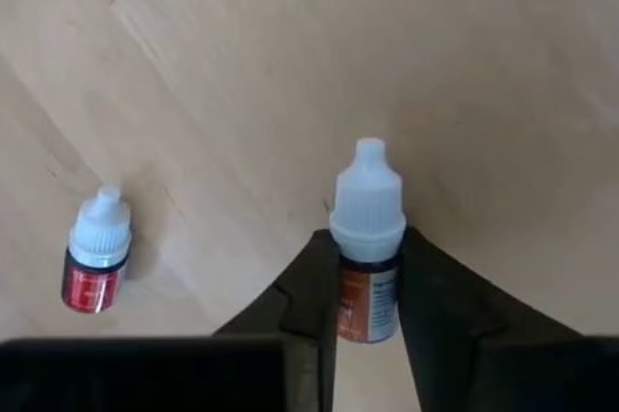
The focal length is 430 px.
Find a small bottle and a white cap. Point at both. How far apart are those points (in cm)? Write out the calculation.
Small bottle: at (100, 236), depth ≈ 12.9 cm
White cap: at (367, 218), depth ≈ 9.4 cm
Gap across the image ≈ 7.7 cm
Depth gap = 12.9 − 9.4 = 3.5 cm
Total distance = √(gap across the image² + depth gap²) = √(7.7² + 3.5²) = 8.5 cm
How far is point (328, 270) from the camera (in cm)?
8.1
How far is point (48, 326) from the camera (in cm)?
18.6
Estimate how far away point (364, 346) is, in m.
0.122
